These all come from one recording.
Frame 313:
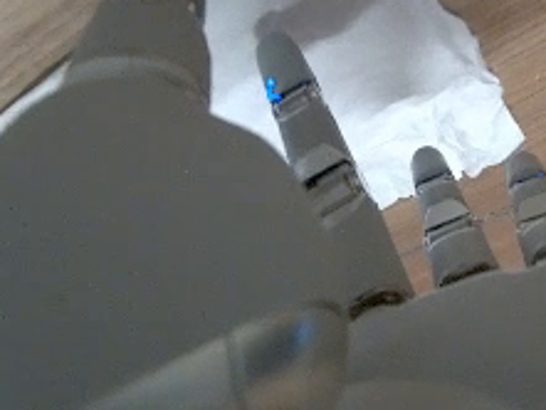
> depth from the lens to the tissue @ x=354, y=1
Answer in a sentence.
It's about 6.5 inches away.
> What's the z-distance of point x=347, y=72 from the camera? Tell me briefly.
Maybe 7.5 inches.
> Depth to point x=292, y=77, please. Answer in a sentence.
Its depth is about 6.0 inches.
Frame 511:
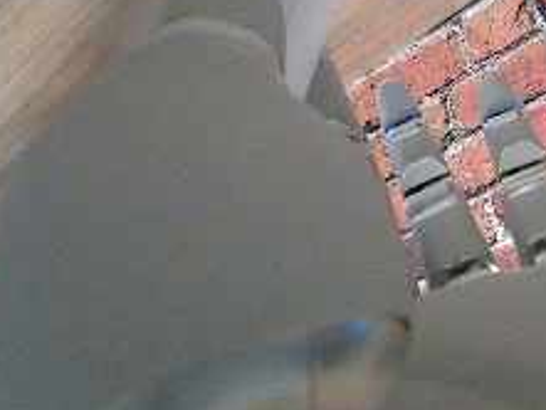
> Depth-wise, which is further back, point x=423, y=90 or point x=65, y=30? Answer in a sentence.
It's point x=423, y=90.
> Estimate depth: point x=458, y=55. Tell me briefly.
Maybe 26.4 inches.
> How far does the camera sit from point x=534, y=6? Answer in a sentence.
It's roughly 24.0 inches from the lens.
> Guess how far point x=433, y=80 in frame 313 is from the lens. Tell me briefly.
Roughly 7.8 inches from the viewpoint.
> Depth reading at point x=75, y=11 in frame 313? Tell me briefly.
Roughly 6.6 inches.
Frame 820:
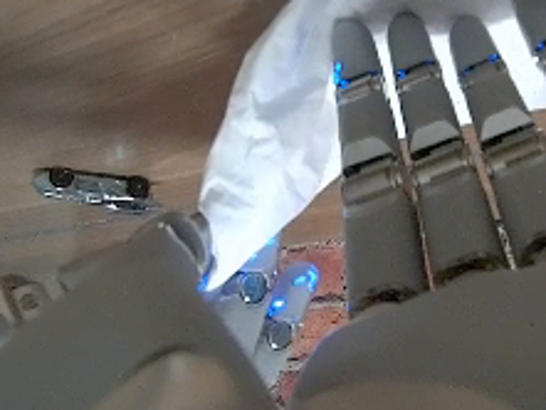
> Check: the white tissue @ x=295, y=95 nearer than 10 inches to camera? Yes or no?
yes
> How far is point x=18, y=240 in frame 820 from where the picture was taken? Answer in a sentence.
It's about 25.7 inches away.
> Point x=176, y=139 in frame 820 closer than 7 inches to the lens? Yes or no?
no
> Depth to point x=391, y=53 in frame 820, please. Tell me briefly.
Roughly 5.6 inches from the viewpoint.
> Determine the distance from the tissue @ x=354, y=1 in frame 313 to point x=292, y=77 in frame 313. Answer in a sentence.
They're about 1.4 inches apart.
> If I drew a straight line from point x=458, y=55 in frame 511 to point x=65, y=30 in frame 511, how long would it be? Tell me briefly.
approx 22.5 inches
